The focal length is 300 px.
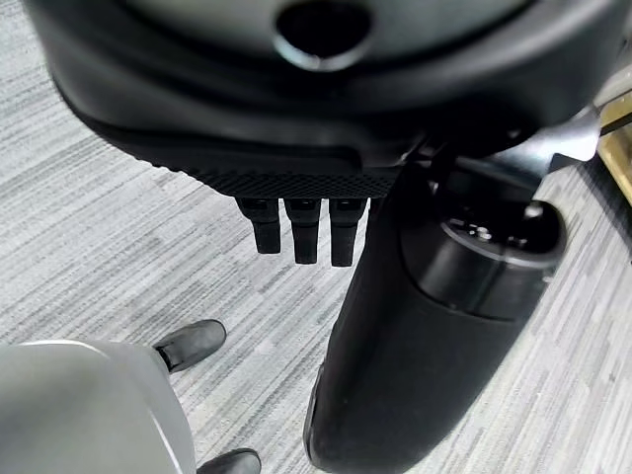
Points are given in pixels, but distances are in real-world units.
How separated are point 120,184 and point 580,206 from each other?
4.837 feet

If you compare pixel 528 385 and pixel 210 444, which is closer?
pixel 210 444

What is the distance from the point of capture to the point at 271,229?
168 mm

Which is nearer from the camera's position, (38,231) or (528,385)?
(38,231)

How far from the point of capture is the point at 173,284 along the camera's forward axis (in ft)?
1.802

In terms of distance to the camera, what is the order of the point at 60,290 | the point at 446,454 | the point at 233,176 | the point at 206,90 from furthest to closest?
the point at 446,454
the point at 60,290
the point at 233,176
the point at 206,90

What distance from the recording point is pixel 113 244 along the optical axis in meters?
0.530

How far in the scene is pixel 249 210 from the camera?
0.450 feet

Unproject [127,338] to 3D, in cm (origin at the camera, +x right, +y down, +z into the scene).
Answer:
(-34.6, 15.2, 51.1)

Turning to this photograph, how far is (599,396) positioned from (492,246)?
1.384 metres

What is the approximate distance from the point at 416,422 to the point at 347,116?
64 millimetres

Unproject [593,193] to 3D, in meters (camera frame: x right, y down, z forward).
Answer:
(1.068, -0.228, 1.223)

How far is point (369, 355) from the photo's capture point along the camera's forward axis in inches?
2.43

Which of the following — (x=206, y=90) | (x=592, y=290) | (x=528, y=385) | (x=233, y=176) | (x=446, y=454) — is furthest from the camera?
(x=592, y=290)

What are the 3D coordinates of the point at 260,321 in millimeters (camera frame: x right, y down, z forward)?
(-140, 143, 591)

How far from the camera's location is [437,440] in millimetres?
75

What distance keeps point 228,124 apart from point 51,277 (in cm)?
62.9

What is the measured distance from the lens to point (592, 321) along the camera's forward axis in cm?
105.7

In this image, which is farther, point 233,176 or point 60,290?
point 60,290

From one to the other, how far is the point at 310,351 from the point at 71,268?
0.448 metres

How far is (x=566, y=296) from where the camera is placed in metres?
1.008

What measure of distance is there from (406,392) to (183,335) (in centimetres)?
54.3

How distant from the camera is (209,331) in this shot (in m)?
0.539
